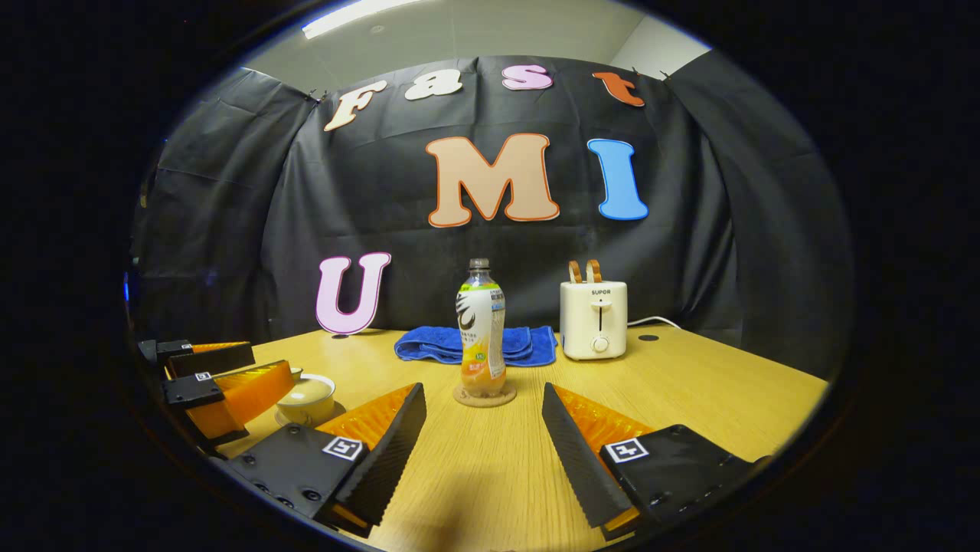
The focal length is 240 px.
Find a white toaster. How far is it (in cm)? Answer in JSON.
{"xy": [593, 301], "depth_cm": 43.1}
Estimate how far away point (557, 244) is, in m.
0.665
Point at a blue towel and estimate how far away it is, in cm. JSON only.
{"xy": [430, 342], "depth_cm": 50.5}
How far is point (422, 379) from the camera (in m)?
0.381
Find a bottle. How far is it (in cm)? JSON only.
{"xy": [481, 307], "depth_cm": 30.8}
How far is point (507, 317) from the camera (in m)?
0.690
